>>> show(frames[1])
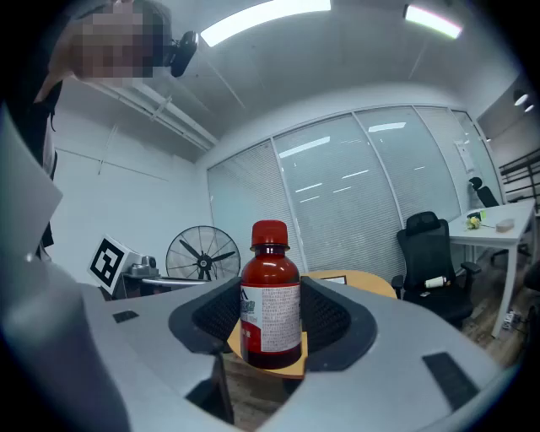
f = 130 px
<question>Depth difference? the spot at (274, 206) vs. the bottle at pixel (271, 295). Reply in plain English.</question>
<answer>Something like 52.3 in.</answer>
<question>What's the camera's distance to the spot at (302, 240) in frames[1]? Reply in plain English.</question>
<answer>The camera is 50.9 in from the spot at (302, 240) in frames[1].</answer>
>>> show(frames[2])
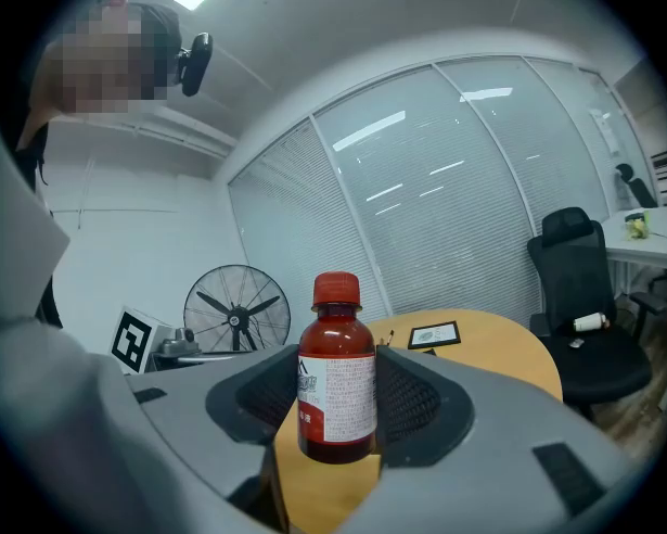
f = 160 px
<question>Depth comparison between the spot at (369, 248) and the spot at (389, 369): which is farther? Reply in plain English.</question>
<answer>The spot at (369, 248) lies farther out.</answer>
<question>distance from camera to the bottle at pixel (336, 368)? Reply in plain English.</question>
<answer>It's 3.4 in away.</answer>
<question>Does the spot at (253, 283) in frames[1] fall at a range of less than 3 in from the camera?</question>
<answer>No</answer>
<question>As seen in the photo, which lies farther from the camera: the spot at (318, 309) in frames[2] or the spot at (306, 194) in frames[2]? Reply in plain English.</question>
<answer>It would be the spot at (306, 194) in frames[2].</answer>
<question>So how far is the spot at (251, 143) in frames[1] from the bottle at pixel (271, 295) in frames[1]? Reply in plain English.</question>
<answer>Straight line: 72.2 in.</answer>
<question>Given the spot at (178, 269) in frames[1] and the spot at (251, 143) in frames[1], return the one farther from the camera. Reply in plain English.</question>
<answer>The more distant is the spot at (251, 143) in frames[1].</answer>
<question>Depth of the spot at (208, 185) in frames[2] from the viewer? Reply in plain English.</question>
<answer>About 58.3 in.</answer>
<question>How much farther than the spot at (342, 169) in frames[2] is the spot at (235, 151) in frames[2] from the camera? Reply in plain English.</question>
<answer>Something like 12.6 in.</answer>
